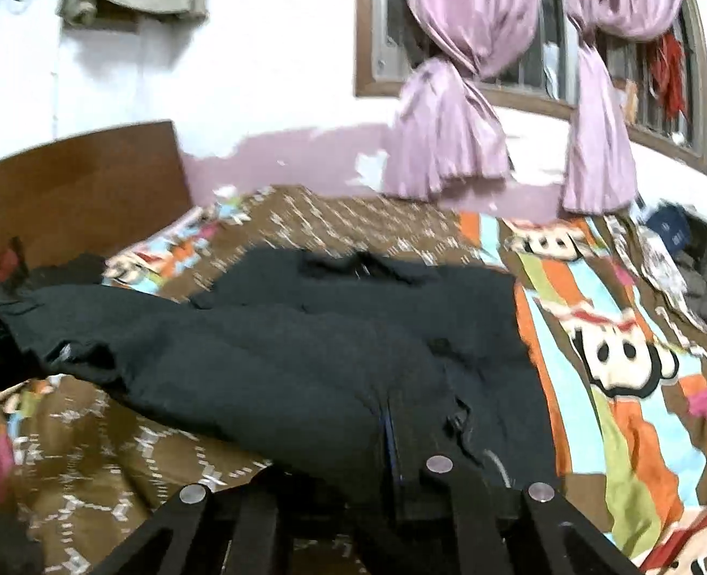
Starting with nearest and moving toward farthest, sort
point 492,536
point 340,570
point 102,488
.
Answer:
point 492,536, point 340,570, point 102,488

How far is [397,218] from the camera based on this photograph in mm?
1100

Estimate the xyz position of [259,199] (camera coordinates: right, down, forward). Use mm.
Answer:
(-341, -323, 1140)

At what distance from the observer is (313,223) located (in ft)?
3.352

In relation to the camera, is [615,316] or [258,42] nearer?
[615,316]

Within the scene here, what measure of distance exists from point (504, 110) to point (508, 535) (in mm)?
1394

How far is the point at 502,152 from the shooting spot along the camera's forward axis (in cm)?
110.9

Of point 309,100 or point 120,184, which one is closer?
point 120,184

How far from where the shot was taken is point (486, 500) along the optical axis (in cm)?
6.0

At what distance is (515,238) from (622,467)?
0.848 m

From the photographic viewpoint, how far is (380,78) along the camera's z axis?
1169mm

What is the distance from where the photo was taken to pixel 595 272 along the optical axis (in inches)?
31.28

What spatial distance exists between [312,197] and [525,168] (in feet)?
2.820

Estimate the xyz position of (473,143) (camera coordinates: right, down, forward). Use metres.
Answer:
(0.447, -0.554, 1.115)

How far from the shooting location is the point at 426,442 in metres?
0.085

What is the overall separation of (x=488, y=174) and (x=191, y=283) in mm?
1075

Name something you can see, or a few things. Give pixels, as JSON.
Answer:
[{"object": "wooden headboard", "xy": [62, 199]}, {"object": "dark padded jacket", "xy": [289, 351]}]

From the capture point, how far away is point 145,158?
1127mm
